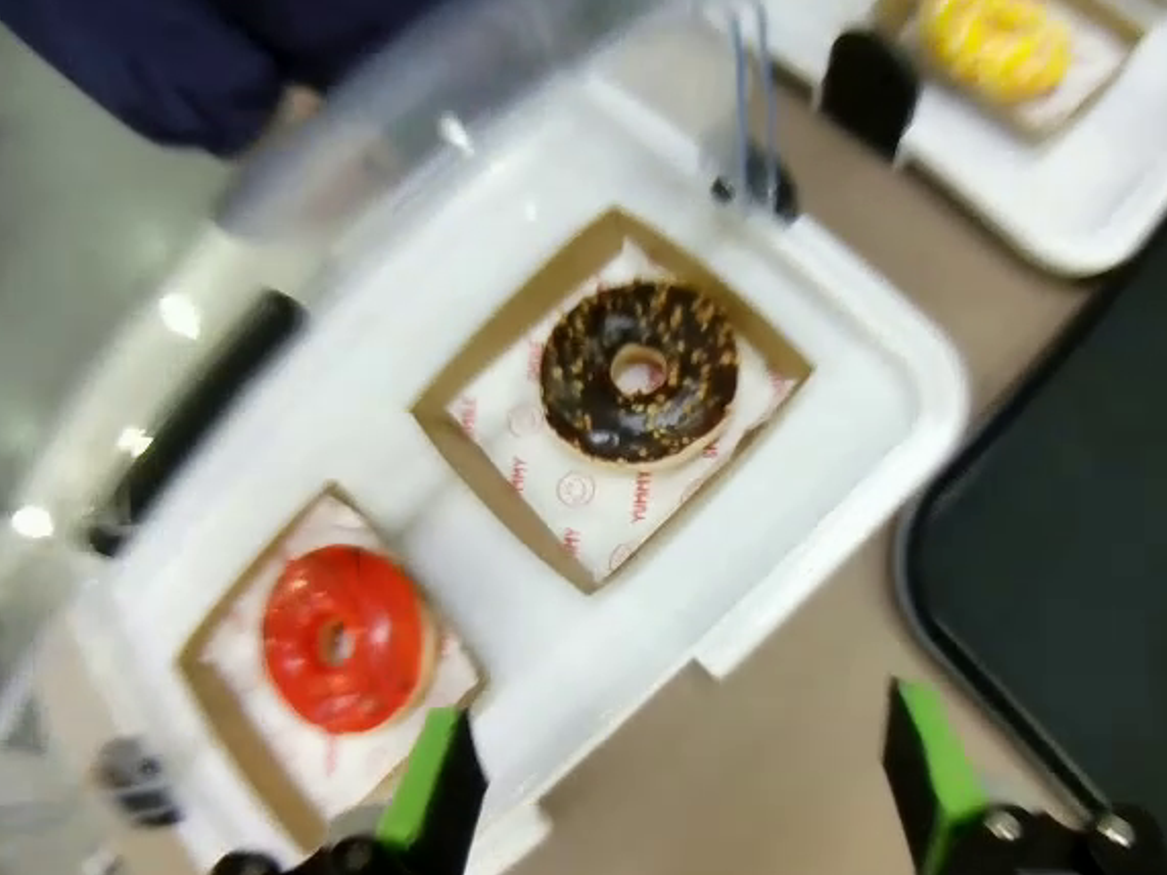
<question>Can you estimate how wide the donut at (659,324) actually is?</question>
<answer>9.0 centimetres.</answer>
